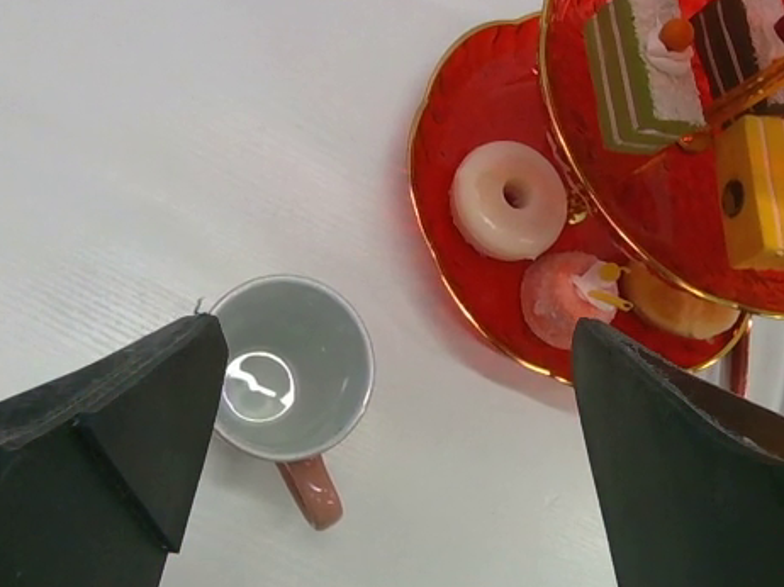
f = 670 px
For moving the pale doughnut seen at (509,206) to the pink doughnut seen at (552,301), state the direction in the image: up or down.
Answer:
down
If the gripper travels 4 inches the way it's pointing, do its fingertips stop short of the point level with the pale doughnut seen at (509,206)? (Y/N)
Answer:
Y
State whether the gripper appears to the left or right of the pale doughnut seen at (509,206) in the photo.
Answer:
left
State whether the fingertips appear to the right or left of the pink doughnut seen at (552,301) in the image.
Answer:
left
